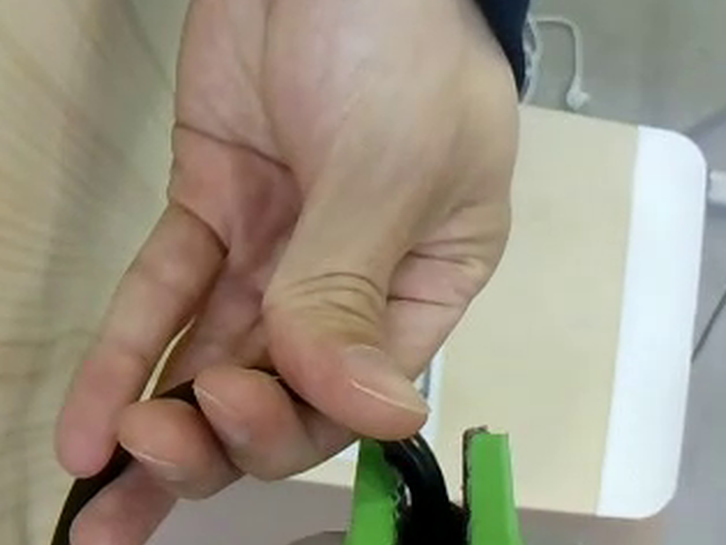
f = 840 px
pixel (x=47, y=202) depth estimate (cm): 17.6
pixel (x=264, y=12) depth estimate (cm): 16.1
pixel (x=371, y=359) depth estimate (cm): 14.5
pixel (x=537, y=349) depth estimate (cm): 39.9
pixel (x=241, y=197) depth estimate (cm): 18.1
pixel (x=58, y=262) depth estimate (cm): 19.2
